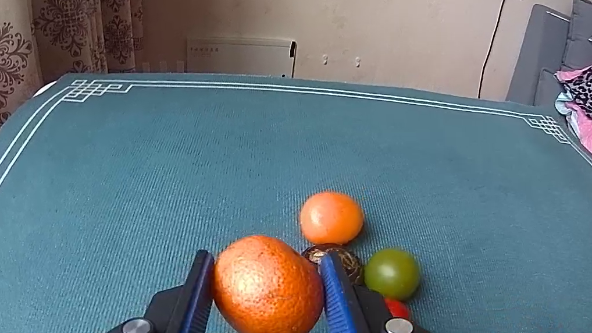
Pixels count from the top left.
Pushing the orange fruit at (267, 290) to the green tomato at (392, 272) moves it, in depth from the camera, farther
The horizontal direction the green tomato at (392, 272) must move in the image to reach the orange fruit at (267, 290) is left.
